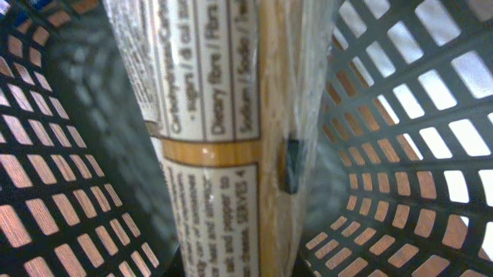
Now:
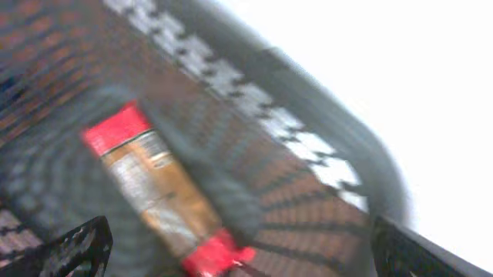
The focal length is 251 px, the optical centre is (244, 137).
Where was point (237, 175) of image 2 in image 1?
[331, 136]
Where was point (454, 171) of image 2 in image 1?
out of view
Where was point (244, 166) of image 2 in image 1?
[351, 128]
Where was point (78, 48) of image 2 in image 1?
out of view
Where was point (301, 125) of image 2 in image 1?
out of view
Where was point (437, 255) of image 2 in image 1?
on the gripper
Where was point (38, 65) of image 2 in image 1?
out of view
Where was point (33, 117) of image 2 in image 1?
out of view
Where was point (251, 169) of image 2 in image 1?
[361, 135]
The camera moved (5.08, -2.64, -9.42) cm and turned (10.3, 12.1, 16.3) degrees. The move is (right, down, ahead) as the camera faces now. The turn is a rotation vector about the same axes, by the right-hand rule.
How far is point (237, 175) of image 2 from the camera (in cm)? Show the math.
Same point in image 1: (331, 136)
Lens distortion: small
Corrected for the turn = (331, 136) rotated by (-10.3, -12.1, -16.3) degrees = (279, 164)
Disparity in x = 279 − 237 = 42 px
Pixels from centre = 279 − 244 = 35 px
Depth = (focal length × move right − pixels from centre × move ahead) ÷ disparity = (251 × 5.08 − 35 × (-9.42)) ÷ 42 = (1275.08 − (-329.7)) ÷ 42 = 1604.78 ÷ 42 = 38.2 cm
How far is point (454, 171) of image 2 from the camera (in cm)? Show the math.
Same point in image 1: out of view, so can't triangulate
Estimated depth ≈ 29.7 cm
